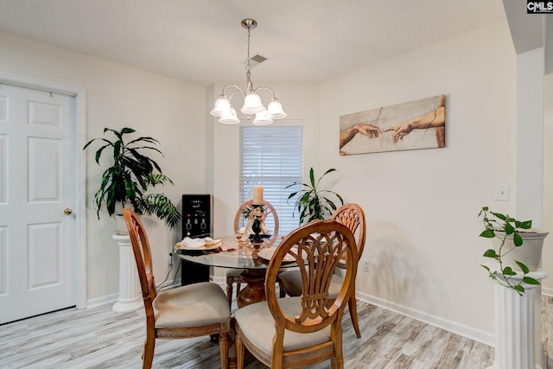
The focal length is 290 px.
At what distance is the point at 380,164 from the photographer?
9.38ft

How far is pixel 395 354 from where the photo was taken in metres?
2.03

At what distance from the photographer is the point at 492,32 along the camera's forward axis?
7.17 ft

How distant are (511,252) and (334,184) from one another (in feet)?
6.10

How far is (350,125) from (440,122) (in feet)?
2.93

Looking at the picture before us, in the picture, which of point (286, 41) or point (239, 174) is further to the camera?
point (239, 174)

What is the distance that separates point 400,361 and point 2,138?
3.55 m

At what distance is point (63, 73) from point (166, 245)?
201 cm

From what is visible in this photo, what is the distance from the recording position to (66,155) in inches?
109

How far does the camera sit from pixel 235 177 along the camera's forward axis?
3566mm

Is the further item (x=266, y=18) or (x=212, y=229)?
(x=212, y=229)

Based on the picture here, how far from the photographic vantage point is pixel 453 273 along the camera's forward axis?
7.86 ft

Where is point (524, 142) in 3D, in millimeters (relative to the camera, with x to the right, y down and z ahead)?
(1614, -276, 1882)

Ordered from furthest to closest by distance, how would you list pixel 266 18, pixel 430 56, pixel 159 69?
pixel 159 69 → pixel 430 56 → pixel 266 18

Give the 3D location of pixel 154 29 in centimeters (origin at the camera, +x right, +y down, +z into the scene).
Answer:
(-98, -125, 232)

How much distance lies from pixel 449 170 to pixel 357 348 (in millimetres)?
1598

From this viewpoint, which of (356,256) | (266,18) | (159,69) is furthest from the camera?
(159,69)

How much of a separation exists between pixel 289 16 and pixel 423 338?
266 cm

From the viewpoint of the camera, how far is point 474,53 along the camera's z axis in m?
2.28

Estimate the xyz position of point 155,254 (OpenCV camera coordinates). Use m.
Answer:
(-1.39, 0.80, 3.29)

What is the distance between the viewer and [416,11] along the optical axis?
2.05 m

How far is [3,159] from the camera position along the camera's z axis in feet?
7.99

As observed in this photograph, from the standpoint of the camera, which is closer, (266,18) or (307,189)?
(266,18)
